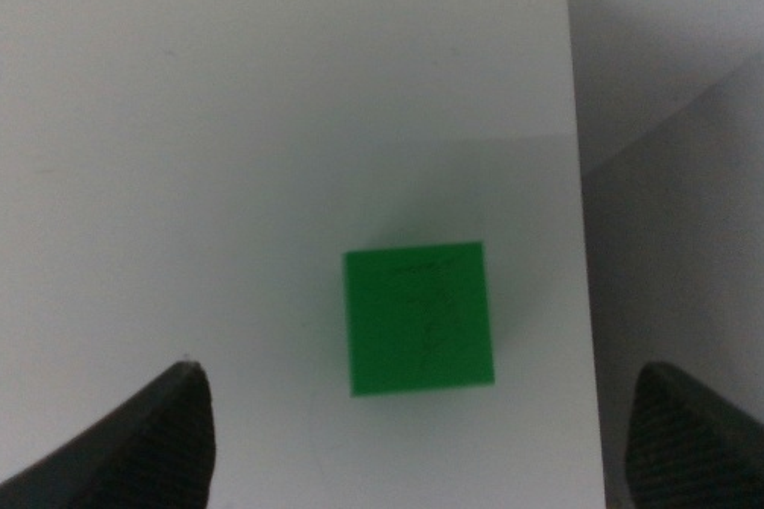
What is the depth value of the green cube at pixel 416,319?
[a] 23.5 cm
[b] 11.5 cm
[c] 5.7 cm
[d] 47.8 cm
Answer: a
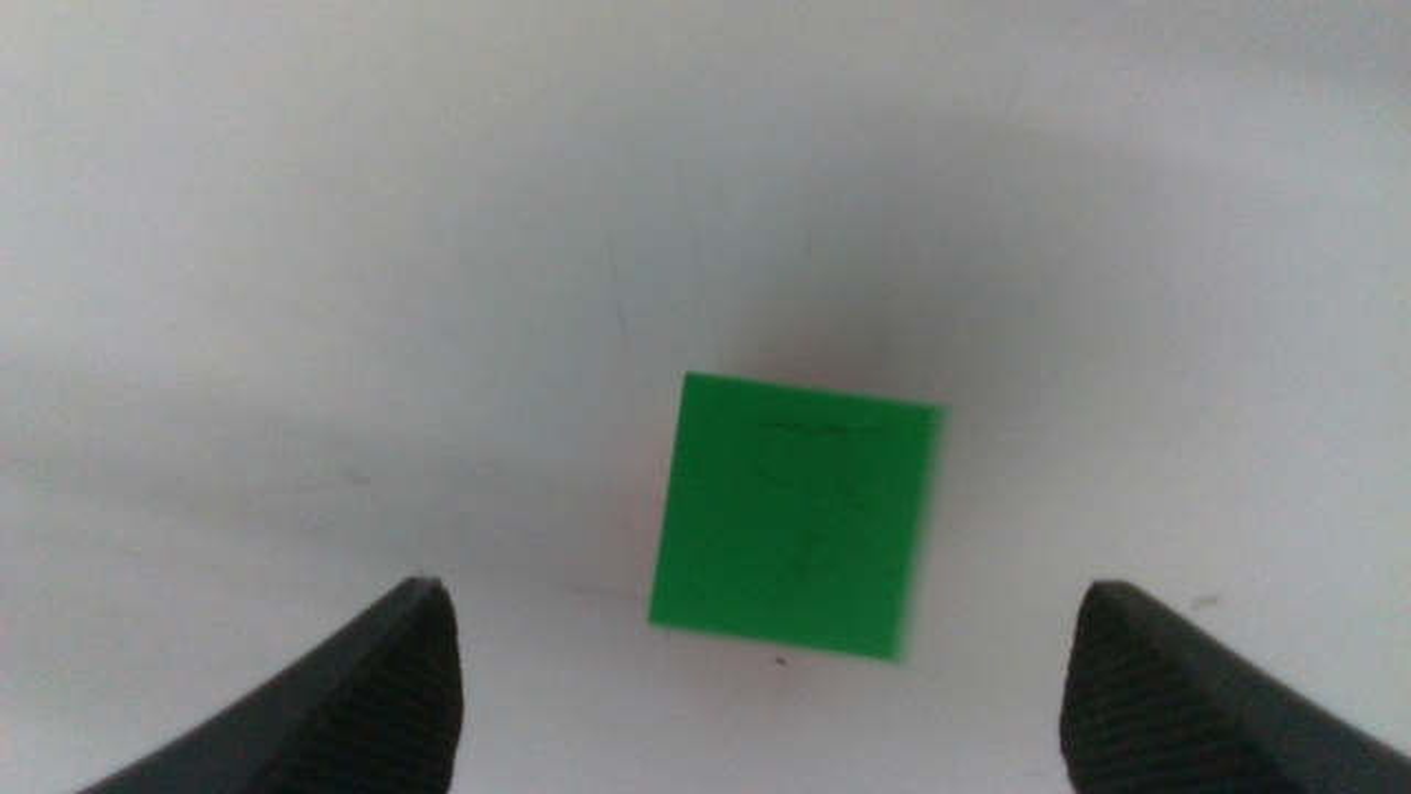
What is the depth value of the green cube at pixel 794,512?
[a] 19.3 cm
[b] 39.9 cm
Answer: a
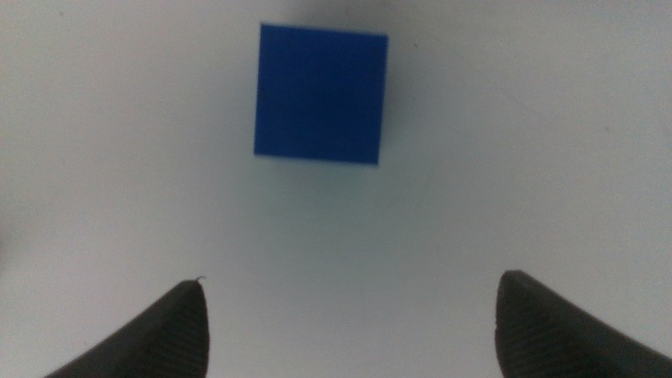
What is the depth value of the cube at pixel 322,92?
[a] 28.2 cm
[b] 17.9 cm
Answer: b
